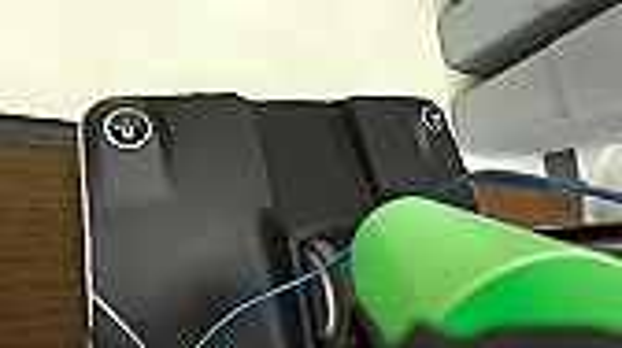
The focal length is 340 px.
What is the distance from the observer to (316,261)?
37.8cm

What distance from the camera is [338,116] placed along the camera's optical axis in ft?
2.04

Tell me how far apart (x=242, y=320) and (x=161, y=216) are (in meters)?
0.16

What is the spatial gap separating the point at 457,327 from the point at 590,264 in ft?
0.24

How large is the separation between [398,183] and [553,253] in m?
0.45

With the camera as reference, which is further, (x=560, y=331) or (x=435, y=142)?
(x=435, y=142)

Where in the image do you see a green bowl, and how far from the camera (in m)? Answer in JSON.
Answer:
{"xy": [483, 268], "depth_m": 0.131}

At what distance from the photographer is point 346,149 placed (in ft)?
1.97

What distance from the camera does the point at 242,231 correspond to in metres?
0.43

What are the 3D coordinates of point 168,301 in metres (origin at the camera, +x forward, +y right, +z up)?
(0.382, -0.162, -0.145)

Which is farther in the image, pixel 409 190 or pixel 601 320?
pixel 409 190

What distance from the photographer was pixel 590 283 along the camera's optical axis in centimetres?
15.0

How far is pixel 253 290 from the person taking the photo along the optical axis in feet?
1.36

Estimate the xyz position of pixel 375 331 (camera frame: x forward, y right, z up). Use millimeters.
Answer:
(118, 23, -55)

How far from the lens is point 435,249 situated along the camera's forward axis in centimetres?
15.4

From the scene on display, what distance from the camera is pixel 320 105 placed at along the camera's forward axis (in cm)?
61.9

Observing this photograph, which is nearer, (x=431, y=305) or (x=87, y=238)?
(x=431, y=305)

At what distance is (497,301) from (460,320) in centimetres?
2.6
